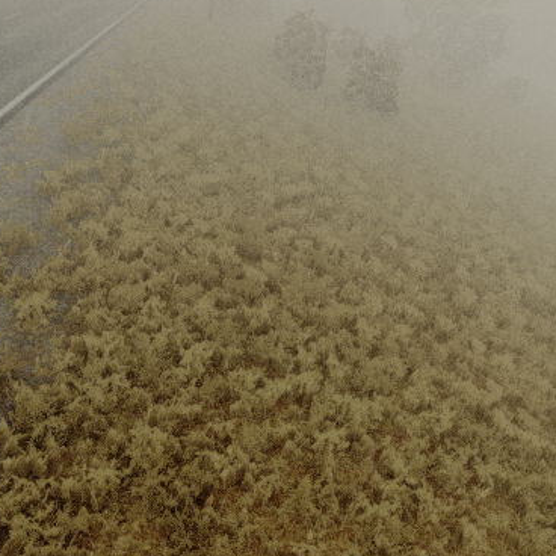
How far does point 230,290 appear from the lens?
1030 centimetres

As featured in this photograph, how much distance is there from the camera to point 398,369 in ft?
30.3

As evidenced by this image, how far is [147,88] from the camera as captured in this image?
20.6 meters

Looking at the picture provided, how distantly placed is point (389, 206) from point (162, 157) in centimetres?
724

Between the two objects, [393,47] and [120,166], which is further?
[393,47]

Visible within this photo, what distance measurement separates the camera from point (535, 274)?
14.0 metres

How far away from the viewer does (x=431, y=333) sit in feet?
34.7

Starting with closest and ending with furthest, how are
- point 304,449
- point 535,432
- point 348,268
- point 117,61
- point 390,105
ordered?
point 304,449 < point 535,432 < point 348,268 < point 117,61 < point 390,105

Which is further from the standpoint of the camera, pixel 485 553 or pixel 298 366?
pixel 298 366

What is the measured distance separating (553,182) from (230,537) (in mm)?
21479

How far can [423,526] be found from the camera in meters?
6.82

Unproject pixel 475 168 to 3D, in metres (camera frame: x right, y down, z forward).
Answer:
(8.48, -4.71, 19.60)

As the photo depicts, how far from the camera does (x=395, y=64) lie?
77.7ft

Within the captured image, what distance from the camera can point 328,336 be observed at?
9841 mm

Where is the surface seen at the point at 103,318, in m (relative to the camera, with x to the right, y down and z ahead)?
(-2.94, 0.66, 8.85)

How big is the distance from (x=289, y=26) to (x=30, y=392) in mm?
26707

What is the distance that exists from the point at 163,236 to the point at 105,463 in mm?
5743

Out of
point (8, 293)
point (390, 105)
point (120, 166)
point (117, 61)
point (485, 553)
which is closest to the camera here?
point (485, 553)

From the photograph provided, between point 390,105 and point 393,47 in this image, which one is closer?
point 390,105

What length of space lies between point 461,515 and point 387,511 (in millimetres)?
1512

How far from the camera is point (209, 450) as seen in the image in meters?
7.02
